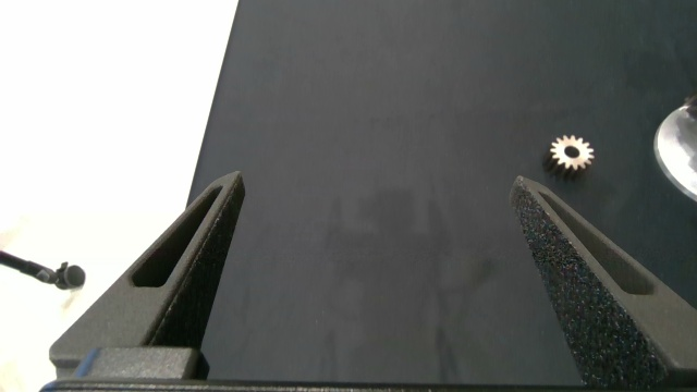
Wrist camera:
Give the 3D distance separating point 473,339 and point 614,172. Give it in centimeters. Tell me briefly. The vector from point 473,339 to point 614,172 has a length of 24.3 centimetres.
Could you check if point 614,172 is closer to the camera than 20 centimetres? No.
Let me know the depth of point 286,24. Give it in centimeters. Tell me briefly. Point 286,24 is at a depth of 55.8 centimetres.
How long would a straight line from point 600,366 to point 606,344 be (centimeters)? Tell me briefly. The distance from point 600,366 to point 606,344 is 0.6 centimetres.
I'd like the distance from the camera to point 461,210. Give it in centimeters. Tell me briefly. Along the camera's viewing axis, point 461,210 is 38.7 centimetres out.
